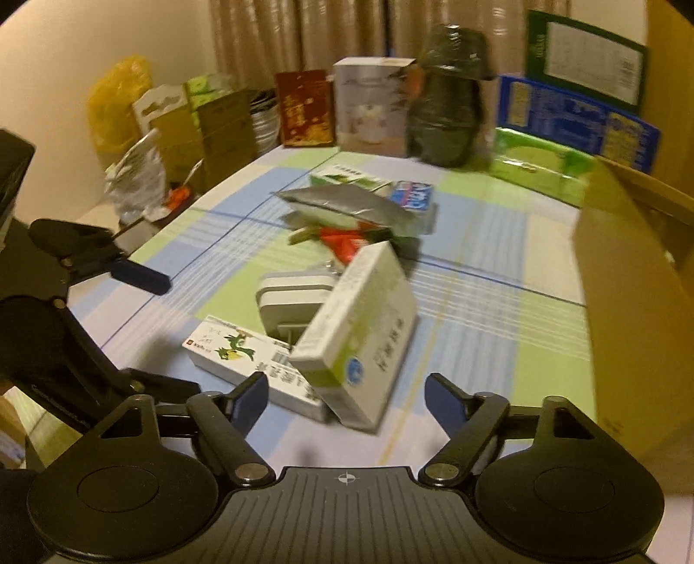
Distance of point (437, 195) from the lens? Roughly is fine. I'd say 17 inches.
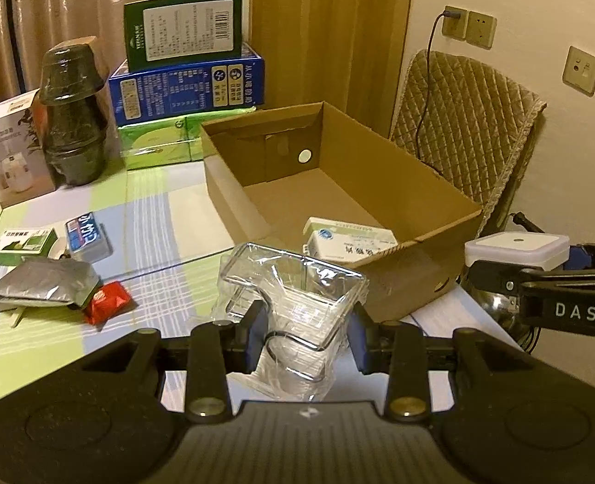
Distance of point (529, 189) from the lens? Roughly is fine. I'd say 27 inches.
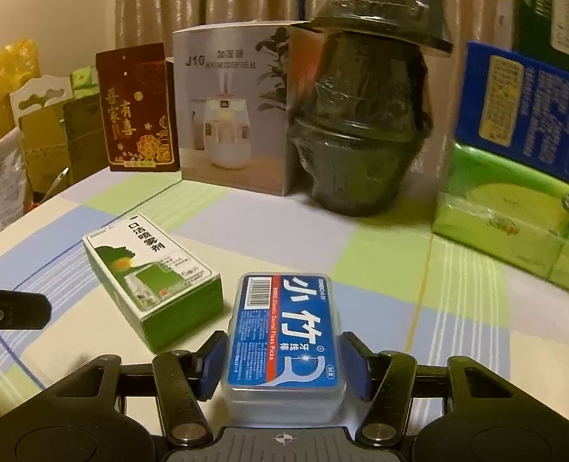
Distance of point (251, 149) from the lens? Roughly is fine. I'd say 12 inches.
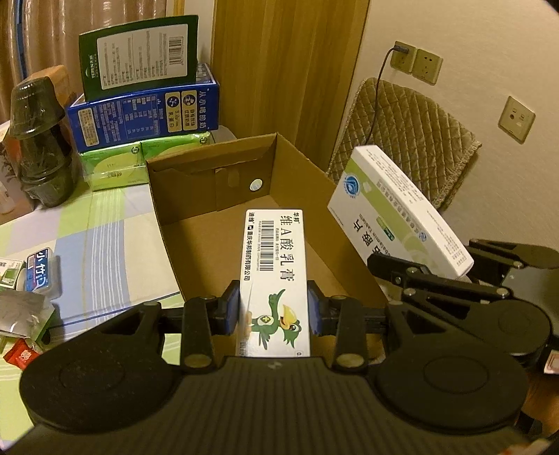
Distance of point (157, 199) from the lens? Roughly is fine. I'd say 14 inches.
